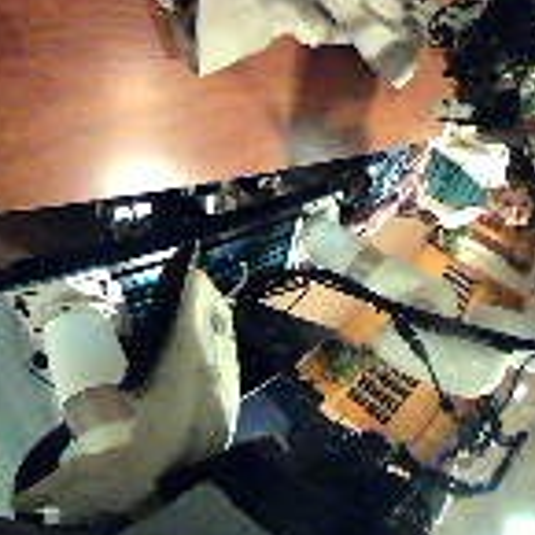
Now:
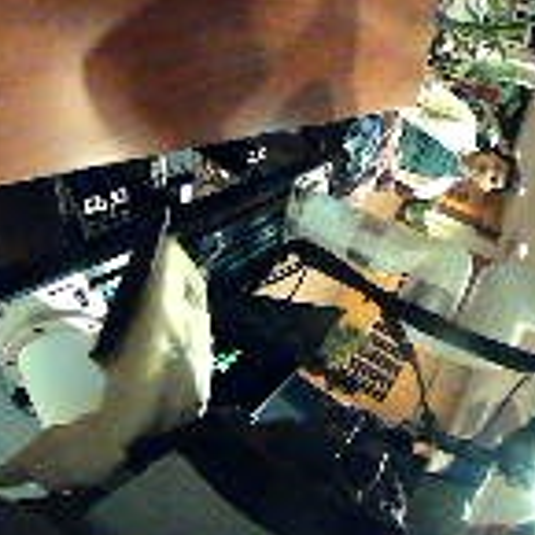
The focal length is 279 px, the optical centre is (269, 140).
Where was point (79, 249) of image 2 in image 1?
[109, 248]
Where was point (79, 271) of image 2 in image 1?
[105, 266]
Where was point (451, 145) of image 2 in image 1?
[479, 178]
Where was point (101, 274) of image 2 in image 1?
[122, 270]
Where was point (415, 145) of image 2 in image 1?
[442, 174]
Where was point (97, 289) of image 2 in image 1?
[117, 281]
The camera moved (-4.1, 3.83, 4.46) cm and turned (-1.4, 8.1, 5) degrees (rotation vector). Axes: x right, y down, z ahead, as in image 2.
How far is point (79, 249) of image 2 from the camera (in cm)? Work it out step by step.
Match in image 1: (109, 248)
Lens distortion: too large to triangulate
Depth by eye ≈ 24.0 cm
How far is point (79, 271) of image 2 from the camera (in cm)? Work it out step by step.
Match in image 1: (105, 266)
Lens distortion: too large to triangulate
Depth by eye ≈ 21.1 cm
